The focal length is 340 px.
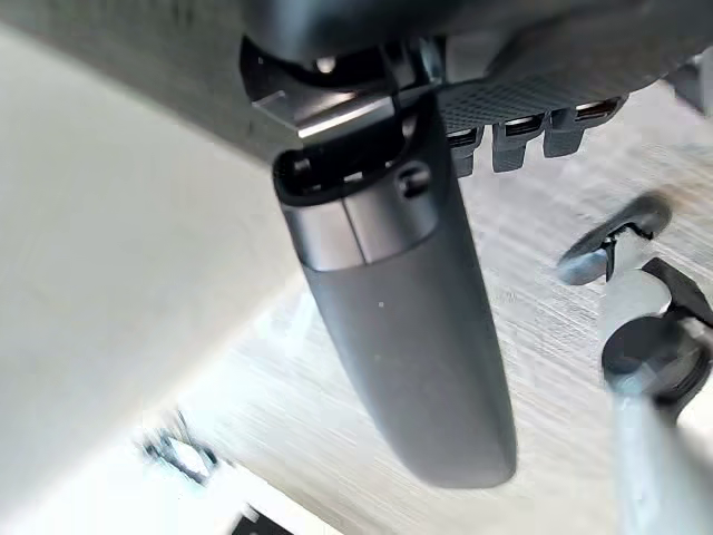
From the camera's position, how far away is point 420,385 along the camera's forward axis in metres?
0.065

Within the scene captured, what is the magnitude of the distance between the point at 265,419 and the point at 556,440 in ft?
2.789

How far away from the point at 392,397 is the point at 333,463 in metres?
1.211

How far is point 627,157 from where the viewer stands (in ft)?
1.840

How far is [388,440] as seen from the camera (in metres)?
0.076

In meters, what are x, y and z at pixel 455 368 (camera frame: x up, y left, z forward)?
(-0.018, -0.017, 0.063)

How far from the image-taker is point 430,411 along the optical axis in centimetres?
6.8

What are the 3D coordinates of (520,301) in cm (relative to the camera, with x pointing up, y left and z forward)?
(-6.5, -34.0, 72.8)

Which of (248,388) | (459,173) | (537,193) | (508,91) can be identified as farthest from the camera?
(248,388)

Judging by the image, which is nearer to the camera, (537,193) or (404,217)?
(404,217)

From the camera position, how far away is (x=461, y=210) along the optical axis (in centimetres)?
5.4

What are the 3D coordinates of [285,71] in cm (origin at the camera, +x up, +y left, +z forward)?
(2.8, 1.1, 4.6)

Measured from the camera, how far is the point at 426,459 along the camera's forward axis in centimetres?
7.6

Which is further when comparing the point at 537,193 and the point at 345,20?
the point at 537,193

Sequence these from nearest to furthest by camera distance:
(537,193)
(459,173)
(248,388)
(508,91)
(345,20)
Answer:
(345,20), (508,91), (459,173), (537,193), (248,388)

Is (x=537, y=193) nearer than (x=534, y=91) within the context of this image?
No

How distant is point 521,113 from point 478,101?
1.4 centimetres

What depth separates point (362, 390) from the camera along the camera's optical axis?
69 millimetres

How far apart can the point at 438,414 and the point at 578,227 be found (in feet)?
2.263

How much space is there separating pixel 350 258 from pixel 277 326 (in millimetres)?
912

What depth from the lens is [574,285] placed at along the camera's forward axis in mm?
685

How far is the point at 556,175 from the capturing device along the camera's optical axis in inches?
23.55

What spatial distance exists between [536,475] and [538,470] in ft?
0.069
